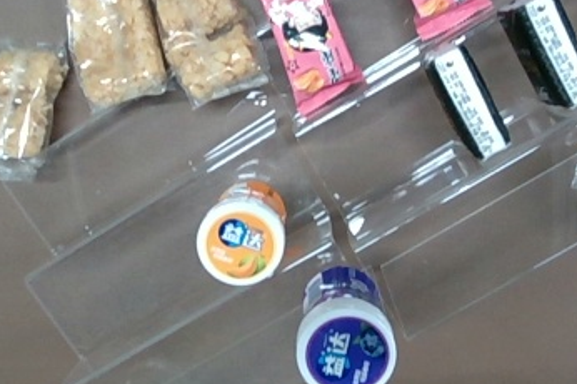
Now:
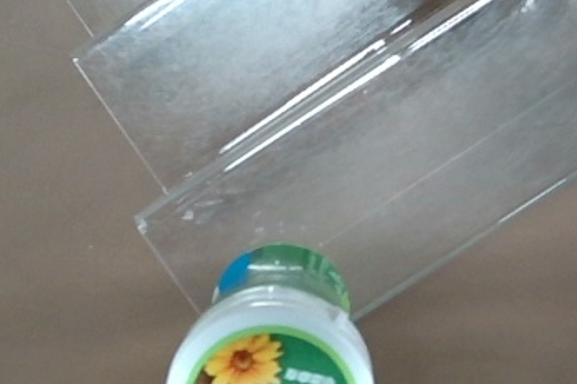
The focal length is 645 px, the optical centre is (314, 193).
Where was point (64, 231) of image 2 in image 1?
[28, 350]
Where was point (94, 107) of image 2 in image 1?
[48, 274]
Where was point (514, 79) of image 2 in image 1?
[256, 337]
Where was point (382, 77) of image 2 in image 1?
[186, 331]
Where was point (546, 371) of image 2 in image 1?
out of view
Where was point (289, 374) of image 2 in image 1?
out of view
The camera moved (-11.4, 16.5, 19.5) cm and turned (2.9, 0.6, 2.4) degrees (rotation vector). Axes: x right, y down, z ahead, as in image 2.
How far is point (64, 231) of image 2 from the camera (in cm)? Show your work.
In image 1: (28, 350)
Lens distortion: small
With the camera's turn undone = (28, 350) rotated by (-2.9, -0.6, -2.4) degrees = (23, 398)
Parallax in y = 398 - 231 = 167 px
Pixels from centre = 398 - 193 = 205 px
Depth = (focal length * move down - pixels from centre * move ahead) / parallax = (645 * 16.5 - 205 * 19.5) / 167 = (10642.5 - 3997.5) / 167 = 6645 / 167 = 39.8 cm
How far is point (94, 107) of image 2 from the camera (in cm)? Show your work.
In image 1: (48, 274)
Lens distortion: small
With the camera's turn undone = (48, 274) rotated by (-2.9, -0.6, -2.4) degrees = (42, 319)
Parallax in y = 319 - 107 = 212 px
Pixels from centre = 319 - 193 = 126 px
Depth = (focal length * move down - pixels from centre * move ahead) / parallax = (645 * 16.5 - 126 * 19.5) / 212 = (10642.5 - 2457) / 212 = 8185.5 / 212 = 38.6 cm
